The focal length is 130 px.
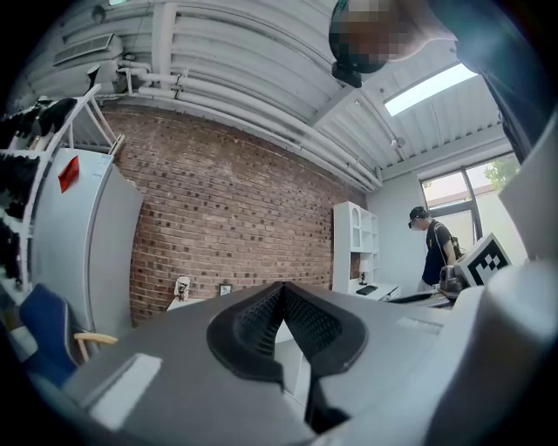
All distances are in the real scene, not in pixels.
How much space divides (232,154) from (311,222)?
117.2cm

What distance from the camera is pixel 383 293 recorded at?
3.960ft

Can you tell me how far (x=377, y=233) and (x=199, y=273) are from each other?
2.60 meters

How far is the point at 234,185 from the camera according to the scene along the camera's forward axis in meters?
1.18

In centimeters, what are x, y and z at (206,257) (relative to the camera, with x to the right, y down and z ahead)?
(-60.5, 29.8, 96.4)

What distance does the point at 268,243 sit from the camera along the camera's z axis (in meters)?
1.26

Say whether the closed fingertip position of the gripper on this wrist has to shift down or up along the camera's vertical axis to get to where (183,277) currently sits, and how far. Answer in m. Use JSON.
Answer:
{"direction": "down", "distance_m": 0.361}

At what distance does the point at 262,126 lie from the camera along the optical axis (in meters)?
1.24

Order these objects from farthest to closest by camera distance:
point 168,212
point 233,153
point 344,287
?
point 344,287
point 233,153
point 168,212

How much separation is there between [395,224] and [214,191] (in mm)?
2745

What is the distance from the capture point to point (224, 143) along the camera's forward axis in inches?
46.31

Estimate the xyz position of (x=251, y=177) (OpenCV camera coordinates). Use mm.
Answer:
(-298, -438, 1278)

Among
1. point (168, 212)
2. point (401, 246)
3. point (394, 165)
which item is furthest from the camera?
point (394, 165)

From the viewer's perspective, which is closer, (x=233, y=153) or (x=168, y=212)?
(x=168, y=212)

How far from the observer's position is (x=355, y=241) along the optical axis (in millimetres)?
1548

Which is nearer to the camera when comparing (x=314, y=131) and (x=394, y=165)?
(x=314, y=131)

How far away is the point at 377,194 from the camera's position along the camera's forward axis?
227.8 cm

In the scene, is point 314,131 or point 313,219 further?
point 313,219

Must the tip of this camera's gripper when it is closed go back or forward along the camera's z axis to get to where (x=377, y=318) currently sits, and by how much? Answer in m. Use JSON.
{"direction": "back", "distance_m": 0.061}

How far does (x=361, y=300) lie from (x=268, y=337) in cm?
7.1

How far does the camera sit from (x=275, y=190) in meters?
1.40

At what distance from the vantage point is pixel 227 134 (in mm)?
1207

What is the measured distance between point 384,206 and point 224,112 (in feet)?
9.35

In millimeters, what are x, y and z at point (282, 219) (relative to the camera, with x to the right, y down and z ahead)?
(9, -17, 1383)

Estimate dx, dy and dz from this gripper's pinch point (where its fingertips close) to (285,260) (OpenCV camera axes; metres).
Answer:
(0.037, 0.362, 1.216)

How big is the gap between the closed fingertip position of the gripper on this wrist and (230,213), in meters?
1.11

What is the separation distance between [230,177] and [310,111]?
4.125 ft
